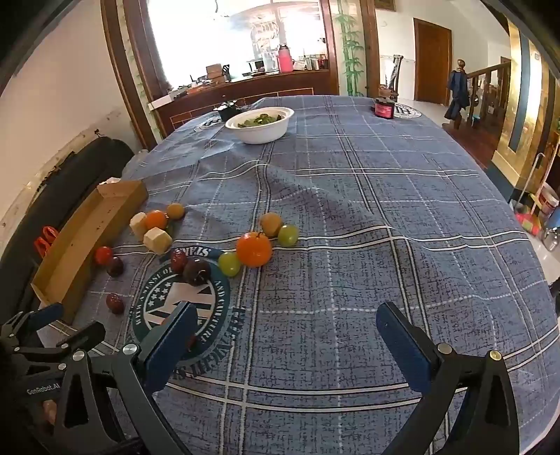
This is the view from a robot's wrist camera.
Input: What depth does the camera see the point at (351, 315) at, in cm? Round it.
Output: Measured from the camera, the point at (351, 315) is 17 centimeters away.
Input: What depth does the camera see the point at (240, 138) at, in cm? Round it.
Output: Measured from the camera, the point at (240, 138) is 42 centimeters away.
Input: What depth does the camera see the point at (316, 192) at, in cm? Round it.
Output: Measured from the camera, the point at (316, 192) is 26 centimeters away.
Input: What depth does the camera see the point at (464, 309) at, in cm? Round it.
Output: Measured from the camera, the point at (464, 309) is 14 centimeters away.
